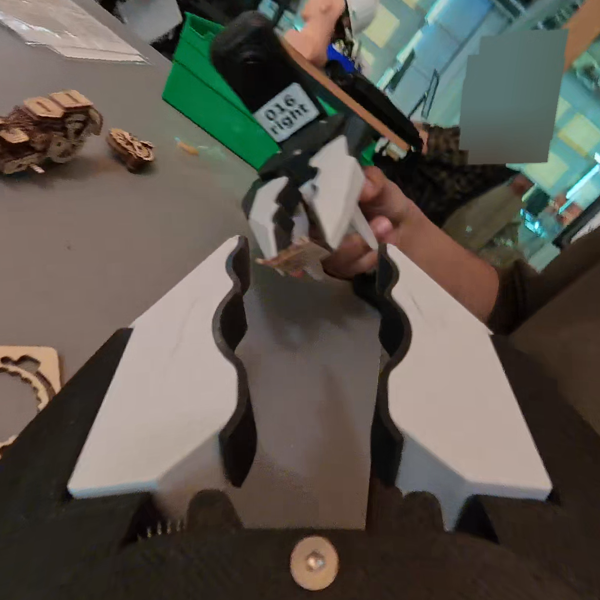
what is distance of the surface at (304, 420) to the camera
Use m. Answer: Around 0.258 m.
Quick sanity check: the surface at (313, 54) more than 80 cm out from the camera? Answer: Yes
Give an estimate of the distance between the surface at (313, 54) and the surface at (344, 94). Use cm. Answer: It's about 23.4 cm.
